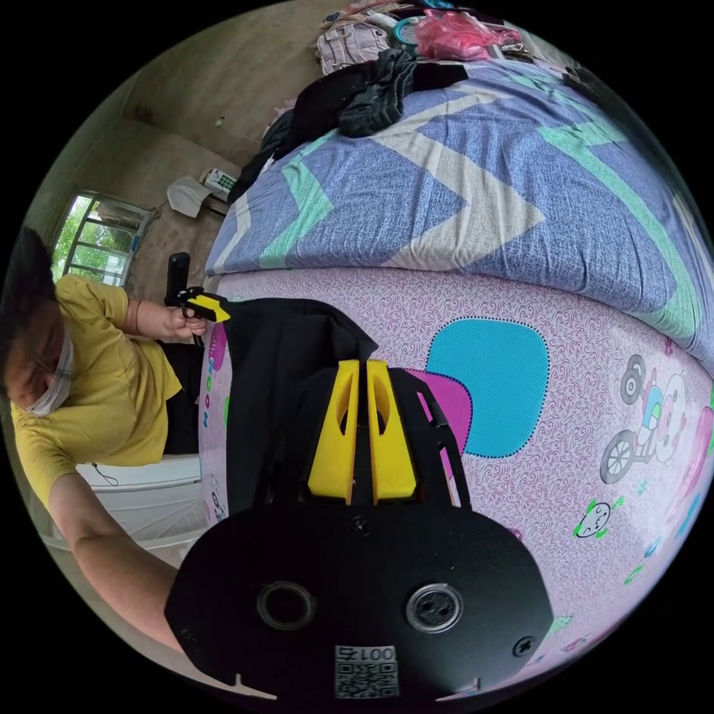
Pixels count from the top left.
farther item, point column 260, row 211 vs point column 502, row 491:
point column 260, row 211
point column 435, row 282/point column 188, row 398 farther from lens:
point column 188, row 398
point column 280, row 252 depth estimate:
0.327 metres
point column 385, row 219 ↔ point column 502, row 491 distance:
0.357 metres
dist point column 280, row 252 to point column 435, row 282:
0.269 metres
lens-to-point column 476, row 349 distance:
0.220 metres
